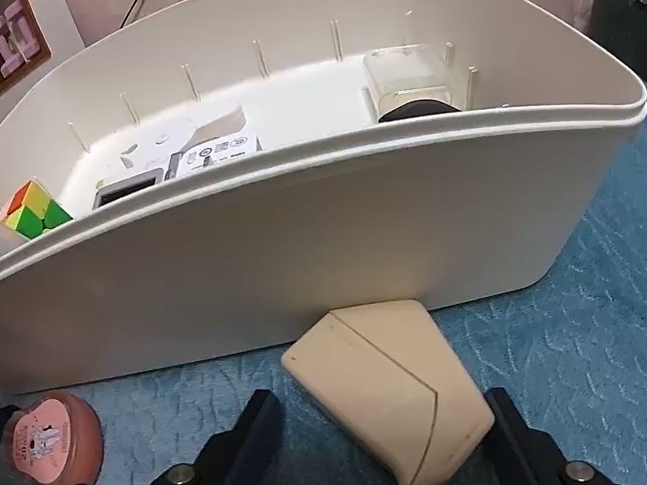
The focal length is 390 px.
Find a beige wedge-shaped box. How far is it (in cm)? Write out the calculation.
Position in the image: (394, 391)
Edge pixels: (349, 431), (447, 341)
Span in pixels = √((447 - 349)² + (431 - 341)²) = 133 px
True span ≈ 3.7 cm
Depth = focal length · true span / span in pixels = 390 · 3.7 / 133 = 10.8 cm
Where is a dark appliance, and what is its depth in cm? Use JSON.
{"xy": [632, 22], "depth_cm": 65.6}
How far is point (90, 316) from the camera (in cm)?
9.2
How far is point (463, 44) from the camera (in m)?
0.175
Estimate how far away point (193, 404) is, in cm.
12.8
